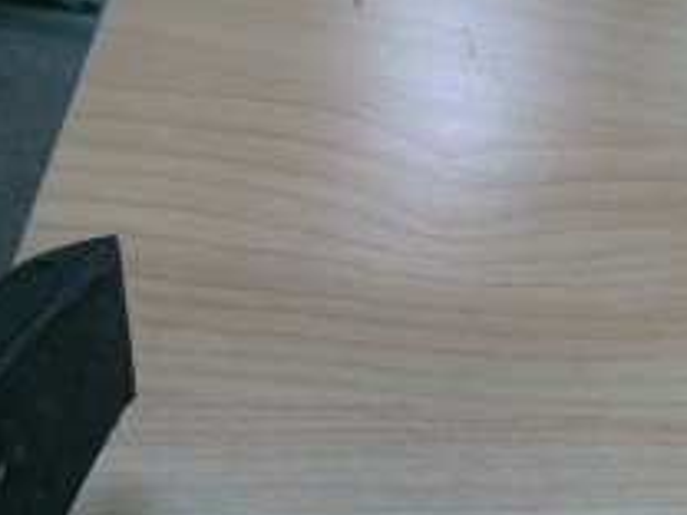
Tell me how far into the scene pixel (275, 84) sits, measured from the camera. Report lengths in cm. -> 18.8
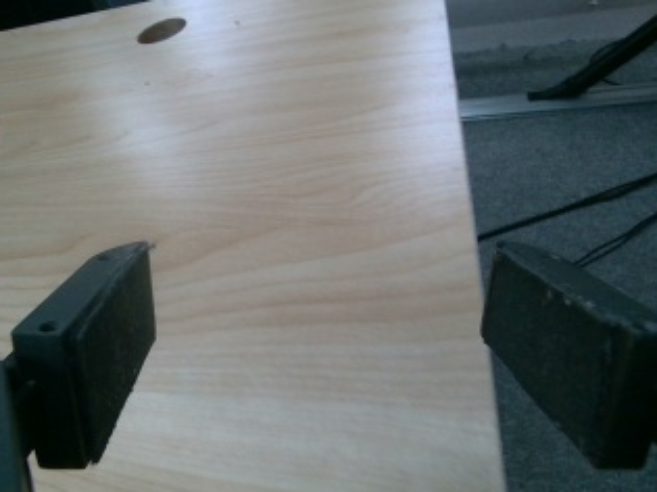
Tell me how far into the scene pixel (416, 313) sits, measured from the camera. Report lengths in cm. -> 18.1
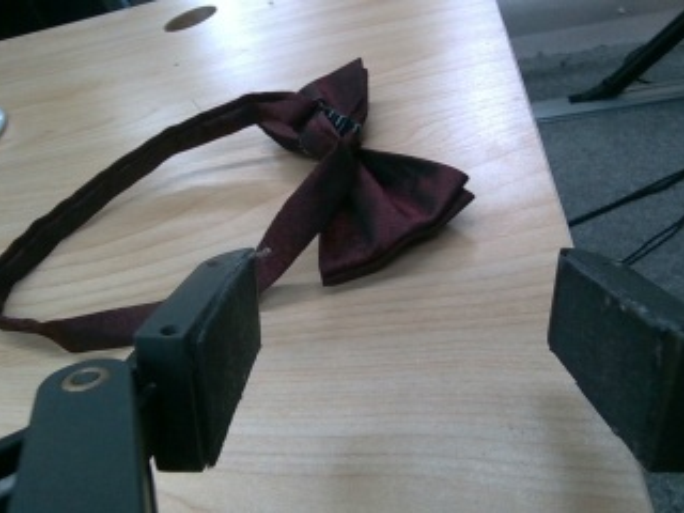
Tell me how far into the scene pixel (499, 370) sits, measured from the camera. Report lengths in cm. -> 12.7
